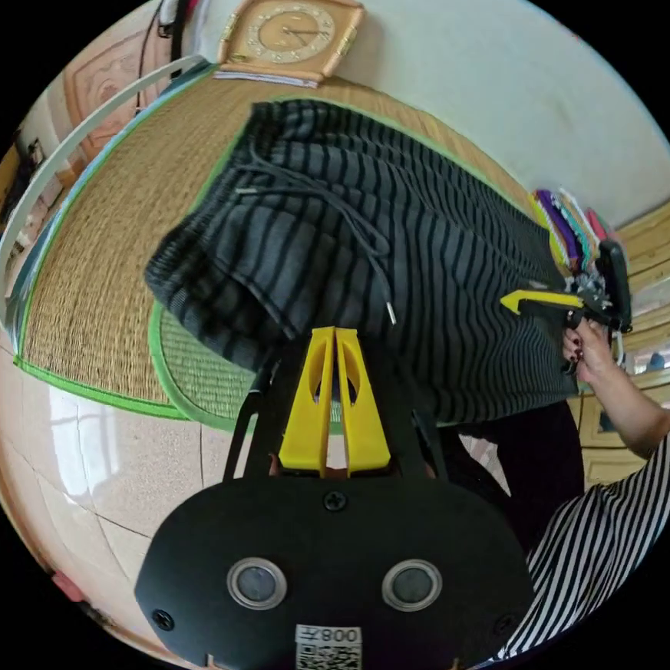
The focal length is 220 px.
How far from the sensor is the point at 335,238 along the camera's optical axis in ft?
0.81

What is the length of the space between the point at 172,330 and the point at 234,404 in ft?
0.31

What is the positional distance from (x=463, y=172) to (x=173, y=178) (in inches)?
25.09

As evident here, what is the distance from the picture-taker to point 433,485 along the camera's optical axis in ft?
0.16

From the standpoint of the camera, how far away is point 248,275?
0.21 meters

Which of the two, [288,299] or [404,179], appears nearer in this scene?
[288,299]

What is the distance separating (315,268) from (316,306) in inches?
1.63

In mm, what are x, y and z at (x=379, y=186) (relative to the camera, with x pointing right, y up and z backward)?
(67, 224, -279)

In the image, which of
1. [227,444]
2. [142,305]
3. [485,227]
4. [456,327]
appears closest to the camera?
[142,305]

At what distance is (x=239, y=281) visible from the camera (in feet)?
0.67

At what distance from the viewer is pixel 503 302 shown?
12.56 inches

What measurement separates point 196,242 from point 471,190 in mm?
586

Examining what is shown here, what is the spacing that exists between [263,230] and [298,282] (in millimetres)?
70

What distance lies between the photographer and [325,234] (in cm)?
23.9

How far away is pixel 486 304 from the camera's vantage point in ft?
1.00

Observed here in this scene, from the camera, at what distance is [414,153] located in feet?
1.15

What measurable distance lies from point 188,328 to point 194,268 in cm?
6.2

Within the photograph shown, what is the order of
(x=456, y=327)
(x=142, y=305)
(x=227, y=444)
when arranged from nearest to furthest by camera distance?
(x=142, y=305) → (x=456, y=327) → (x=227, y=444)

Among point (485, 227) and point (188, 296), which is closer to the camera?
point (188, 296)

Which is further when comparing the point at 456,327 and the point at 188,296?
the point at 456,327

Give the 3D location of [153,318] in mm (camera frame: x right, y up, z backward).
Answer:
(-182, 17, -170)

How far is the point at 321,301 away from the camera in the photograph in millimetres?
222

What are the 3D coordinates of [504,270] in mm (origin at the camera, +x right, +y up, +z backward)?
(322, 124, -325)
